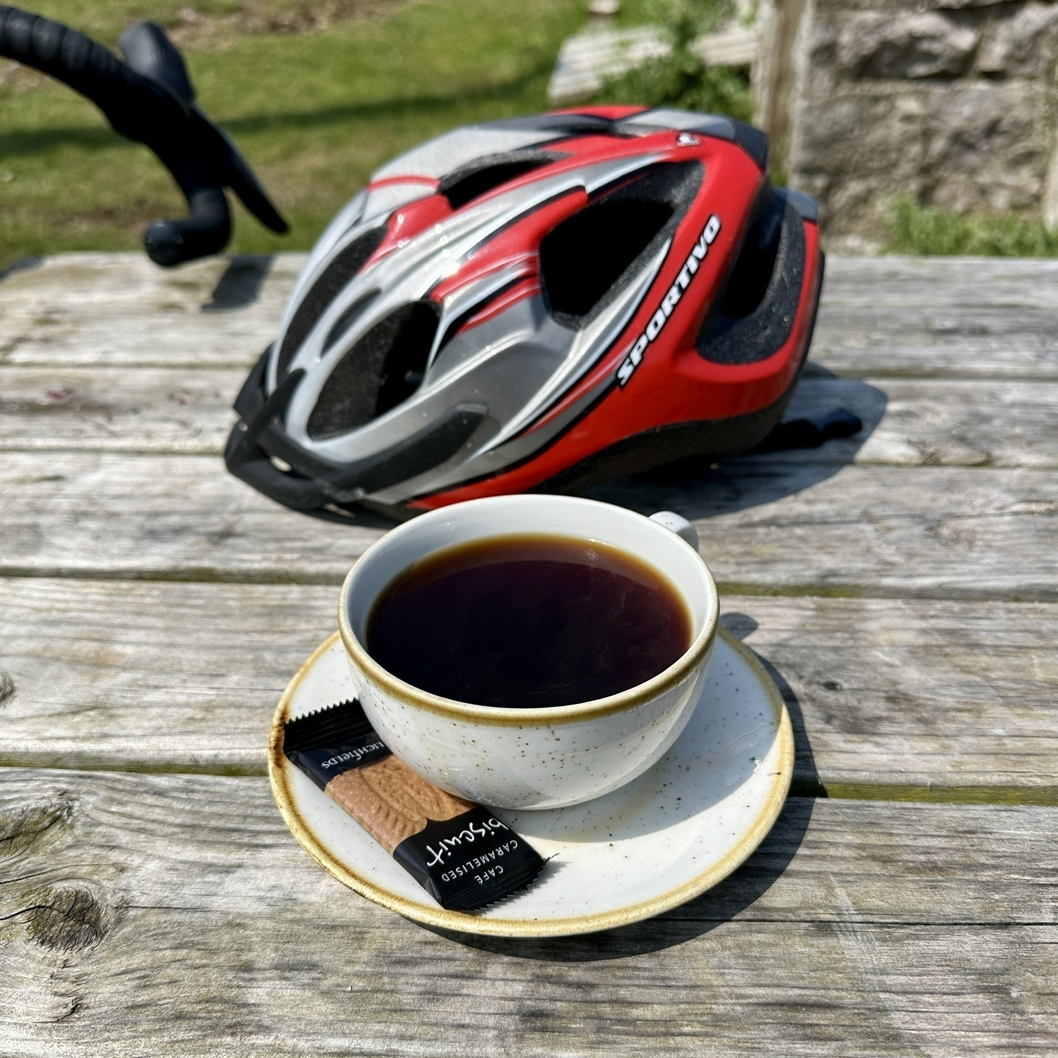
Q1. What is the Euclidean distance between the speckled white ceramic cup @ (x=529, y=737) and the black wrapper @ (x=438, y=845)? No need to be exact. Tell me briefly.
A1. Best guess: 0.04m.

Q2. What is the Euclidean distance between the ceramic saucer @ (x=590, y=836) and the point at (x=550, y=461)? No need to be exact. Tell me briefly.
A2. Best guess: 0.21m.

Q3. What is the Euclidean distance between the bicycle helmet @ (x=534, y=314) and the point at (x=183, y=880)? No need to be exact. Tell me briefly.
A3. Best guess: 0.25m.

